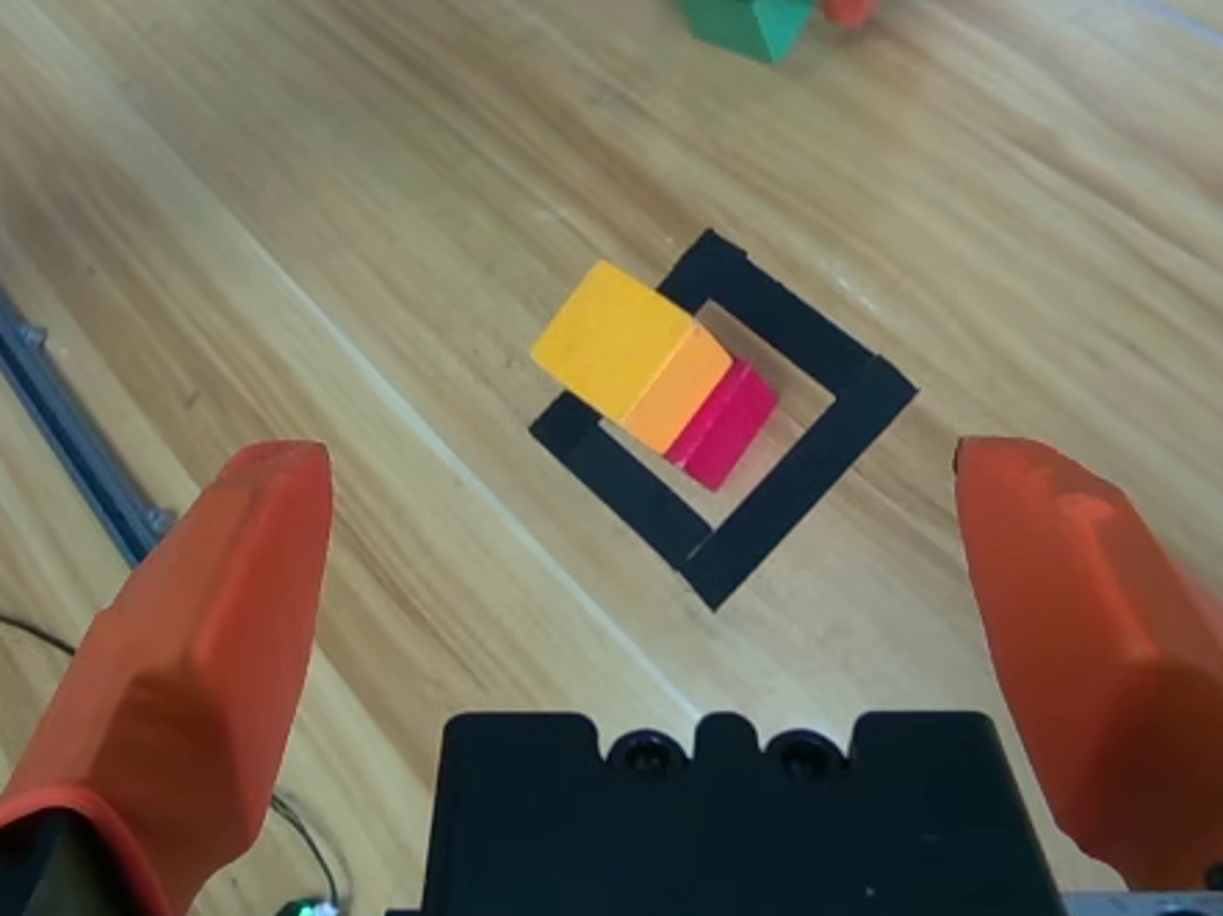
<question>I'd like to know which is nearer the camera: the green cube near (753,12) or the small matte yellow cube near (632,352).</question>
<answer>the small matte yellow cube</answer>
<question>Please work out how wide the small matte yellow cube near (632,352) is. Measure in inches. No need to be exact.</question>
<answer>around 2 in</answer>
